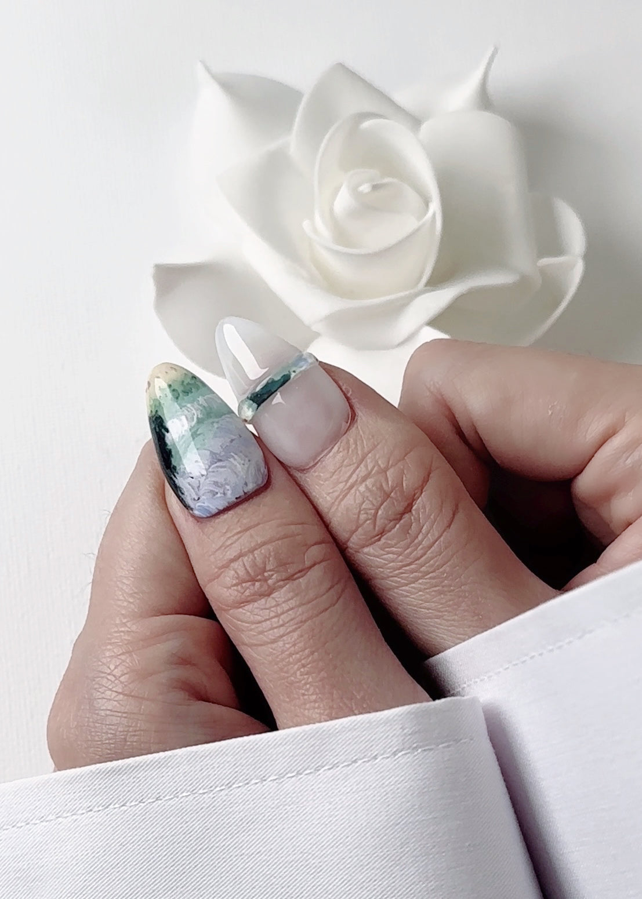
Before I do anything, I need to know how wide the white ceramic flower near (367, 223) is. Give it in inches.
2.8 inches or so.
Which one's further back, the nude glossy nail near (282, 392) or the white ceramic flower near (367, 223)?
The white ceramic flower, it's more distant.
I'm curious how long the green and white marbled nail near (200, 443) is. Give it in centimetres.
Probably 2.4 centimetres.
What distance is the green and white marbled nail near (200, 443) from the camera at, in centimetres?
About 19.7 centimetres from the camera.
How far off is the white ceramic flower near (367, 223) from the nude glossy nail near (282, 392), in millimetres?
Around 50 millimetres, point to point.
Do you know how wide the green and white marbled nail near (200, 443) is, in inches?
Looks like 0.5 inches.
